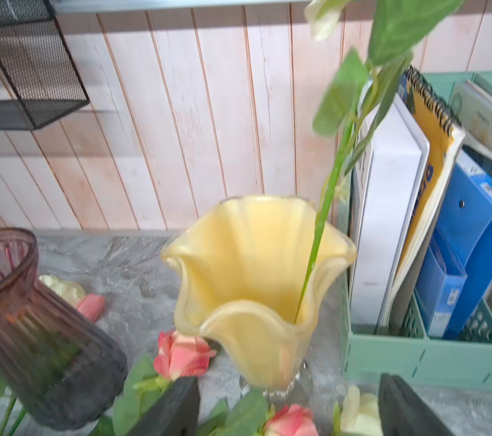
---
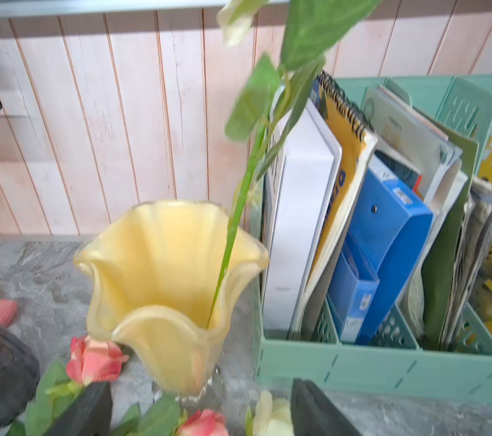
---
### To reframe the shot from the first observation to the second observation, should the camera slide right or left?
Right

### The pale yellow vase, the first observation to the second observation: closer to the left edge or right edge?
Left edge

